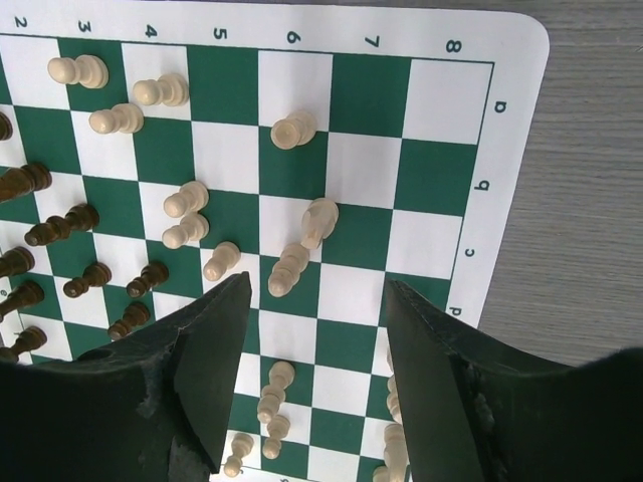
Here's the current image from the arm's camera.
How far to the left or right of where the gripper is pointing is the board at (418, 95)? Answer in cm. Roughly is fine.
5 centimetres right.

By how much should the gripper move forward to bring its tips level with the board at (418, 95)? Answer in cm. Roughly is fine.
9 centimetres.

